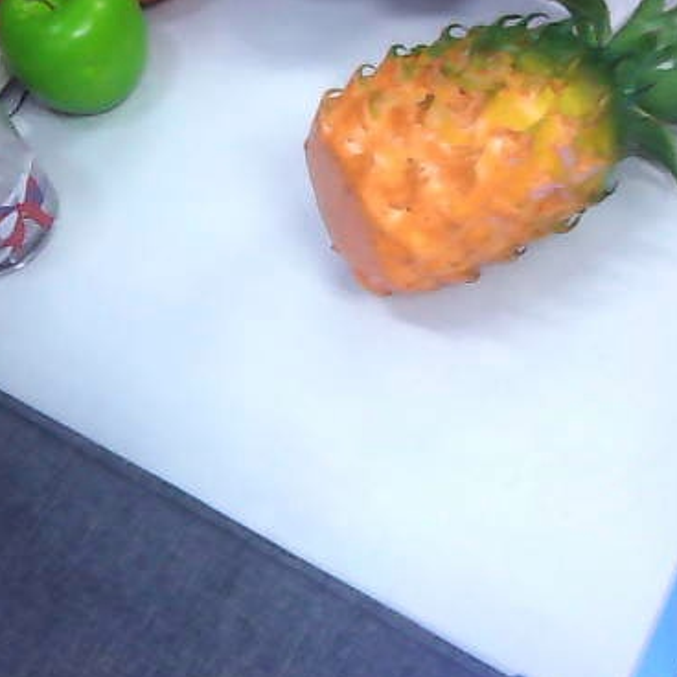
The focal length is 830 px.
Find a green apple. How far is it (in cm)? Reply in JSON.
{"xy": [70, 26], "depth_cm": 43.5}
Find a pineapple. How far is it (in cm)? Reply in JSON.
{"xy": [468, 148], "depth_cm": 31.3}
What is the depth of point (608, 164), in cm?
33.8
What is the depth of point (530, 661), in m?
0.318
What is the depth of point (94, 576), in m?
0.344
